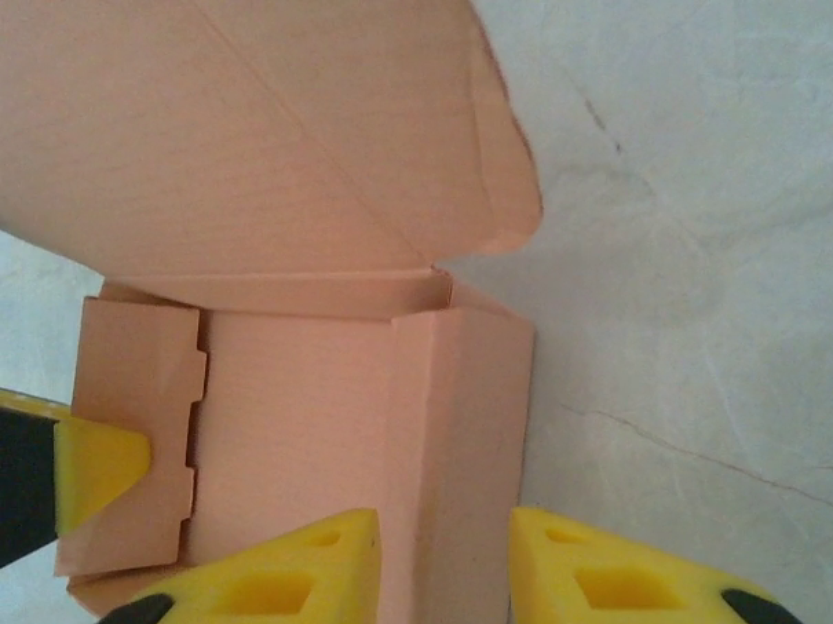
To line the gripper up with the salmon-orange thin-card paper box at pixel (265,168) in its own frame, it must move 0.06 meters up.
The axial distance from the jaws to the lid is 0.02 meters.
To center on the salmon-orange thin-card paper box, the arm must translate left.
To grasp the lid, the jaws have to slide left.
The up/down offset of the lid from the tool axis, in the end effector's frame, is 0.06 meters up.
Seen from the camera, the salmon-orange thin-card paper box lies at a depth of 0.09 meters.
